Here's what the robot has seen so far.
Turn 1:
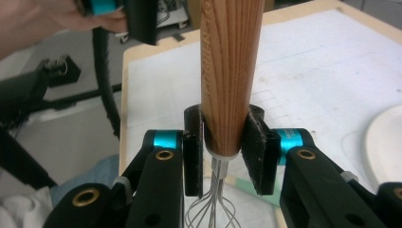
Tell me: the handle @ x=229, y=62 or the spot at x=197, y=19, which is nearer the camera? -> the handle @ x=229, y=62
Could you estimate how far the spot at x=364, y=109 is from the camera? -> 11.4 in
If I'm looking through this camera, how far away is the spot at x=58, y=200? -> 13.4 in
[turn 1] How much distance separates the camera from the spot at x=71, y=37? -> 85.1 in
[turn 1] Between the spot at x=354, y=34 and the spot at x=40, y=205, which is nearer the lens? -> the spot at x=40, y=205
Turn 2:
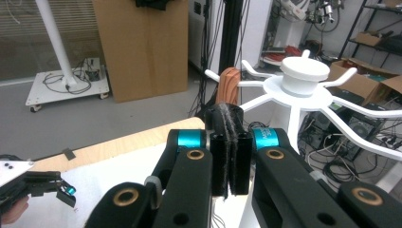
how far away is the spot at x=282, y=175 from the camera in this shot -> 2.4 in
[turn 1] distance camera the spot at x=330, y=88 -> 12.8 in
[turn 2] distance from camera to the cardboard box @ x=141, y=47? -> 68.3 in
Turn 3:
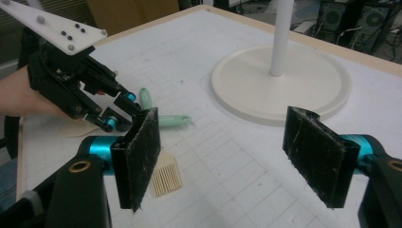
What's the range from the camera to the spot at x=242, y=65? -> 14.1 in
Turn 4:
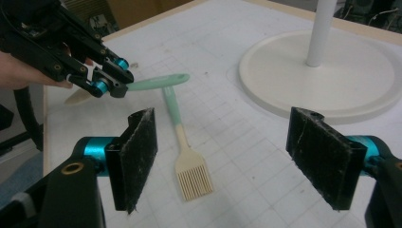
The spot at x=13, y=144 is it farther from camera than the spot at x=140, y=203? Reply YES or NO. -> YES
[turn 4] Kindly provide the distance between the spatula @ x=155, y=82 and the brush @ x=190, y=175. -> 4.0 in
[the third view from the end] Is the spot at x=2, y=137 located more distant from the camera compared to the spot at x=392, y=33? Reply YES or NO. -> NO
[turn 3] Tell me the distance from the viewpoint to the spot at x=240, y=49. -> 16.7 in
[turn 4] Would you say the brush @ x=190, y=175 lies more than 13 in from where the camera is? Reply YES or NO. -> NO
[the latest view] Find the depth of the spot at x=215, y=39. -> 16.5 in
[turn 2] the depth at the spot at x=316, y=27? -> 108.7 in
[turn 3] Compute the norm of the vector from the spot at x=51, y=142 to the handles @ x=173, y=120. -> 7.3 in
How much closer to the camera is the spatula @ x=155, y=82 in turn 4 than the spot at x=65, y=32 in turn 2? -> 72.2 in
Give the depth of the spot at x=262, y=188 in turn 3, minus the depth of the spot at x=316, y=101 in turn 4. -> -1.2 in
